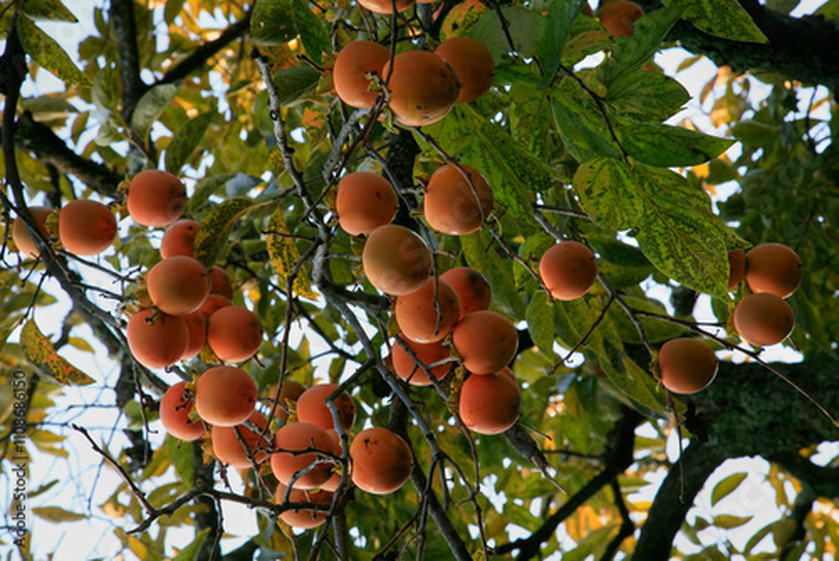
Question: For a 10 cm opening, is the ripe persimmon at [422, 88] narrow enough?
Answer: yep

Question: is the green leaf at [660, 219] thinner than 12 cm across
Answer: yep

Question: Can you tell how far the yellowing leaf at [287, 257] is from the camera? (in cm)
Answer: 109.7 cm

Question: how long is the green leaf at [660, 219] actually, not in the image
(in cm)
Answer: 15.5 cm

Question: How far is the ripe persimmon at [422, 88] from where the picture was taken? (in cm)
Answer: 84.2 cm

